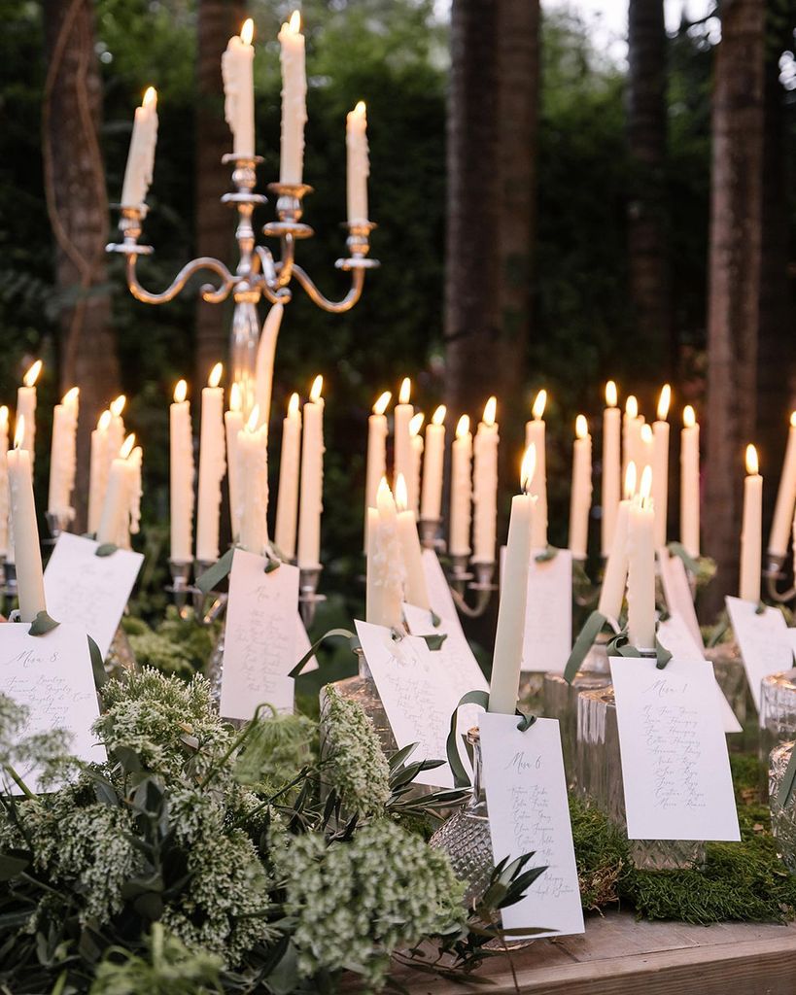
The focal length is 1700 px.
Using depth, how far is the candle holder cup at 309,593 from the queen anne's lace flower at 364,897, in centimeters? roughly 56.6 cm
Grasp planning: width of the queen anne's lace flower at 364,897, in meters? roughly 0.116 m
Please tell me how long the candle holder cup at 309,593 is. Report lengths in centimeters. roughly 5.9 cm
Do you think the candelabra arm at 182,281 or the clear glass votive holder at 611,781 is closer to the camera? the clear glass votive holder
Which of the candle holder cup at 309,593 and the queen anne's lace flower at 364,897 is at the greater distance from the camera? the candle holder cup
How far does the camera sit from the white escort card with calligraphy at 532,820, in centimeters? roughly 125.9 cm
